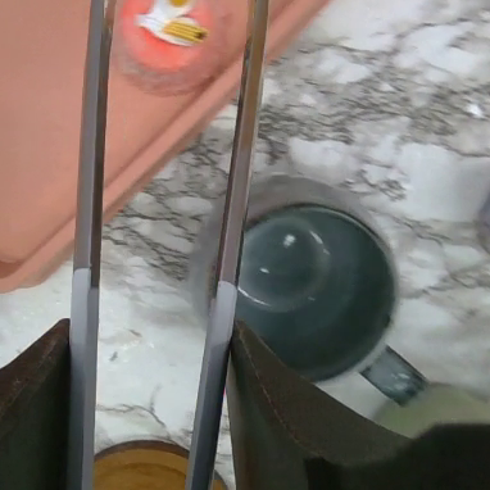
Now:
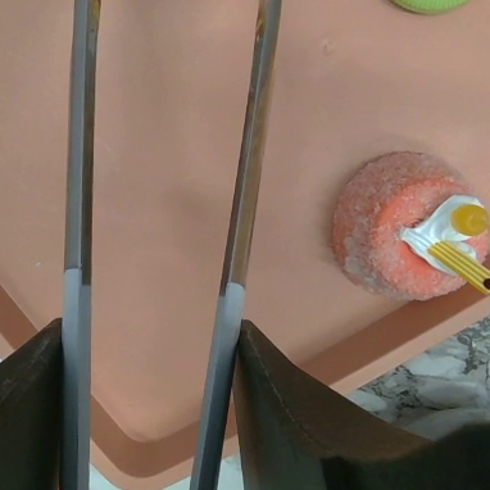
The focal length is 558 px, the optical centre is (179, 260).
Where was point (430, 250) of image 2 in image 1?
[165, 30]
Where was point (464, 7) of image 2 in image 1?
out of view
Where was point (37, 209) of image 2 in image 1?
out of view
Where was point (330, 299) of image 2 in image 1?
[130, 110]
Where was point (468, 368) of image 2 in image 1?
[272, 159]
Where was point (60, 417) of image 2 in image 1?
on the gripper
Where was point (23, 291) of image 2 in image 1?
out of view
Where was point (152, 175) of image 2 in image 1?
out of view
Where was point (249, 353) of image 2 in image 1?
on the gripper
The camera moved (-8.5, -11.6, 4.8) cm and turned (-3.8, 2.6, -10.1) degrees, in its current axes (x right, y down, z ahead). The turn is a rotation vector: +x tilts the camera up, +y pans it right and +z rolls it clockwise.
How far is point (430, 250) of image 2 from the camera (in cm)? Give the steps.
Same point in image 1: (165, 30)
Lens distortion: small
Corrected for the turn = (165, 30) rotated by (3.8, -2.6, 10.1) degrees = (184, -16)
Parallax in y = -16 - 250 = -266 px
Pixels from centre = -16 - 260 = -276 px
Depth = (focal length * move down - pixels from centre * move ahead) / parallax = (558 * (-11.6) - (-276) * 4.8) / (-266) = (-6472.8 - (-1324.8)) / (-266) = -5148 / (-266) = 19.4 cm
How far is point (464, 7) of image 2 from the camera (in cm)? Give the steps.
Same point in image 1: out of view, so can't triangulate
Depth ≈ 19.9 cm
